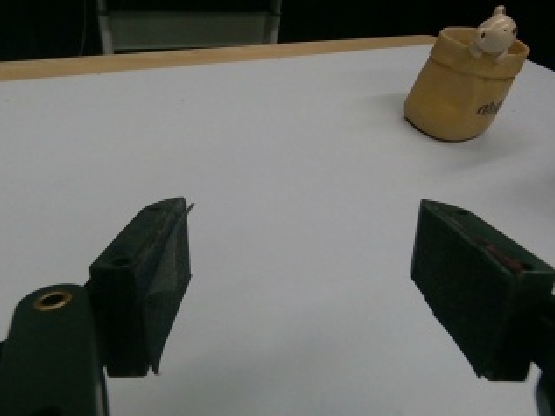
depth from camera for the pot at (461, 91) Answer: Estimated at 31.5 centimetres.
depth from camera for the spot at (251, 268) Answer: Estimated at 20.5 centimetres.
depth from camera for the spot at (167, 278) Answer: Estimated at 8.0 centimetres.
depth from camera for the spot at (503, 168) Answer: Estimated at 32.4 centimetres.
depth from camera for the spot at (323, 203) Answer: Estimated at 25.5 centimetres.
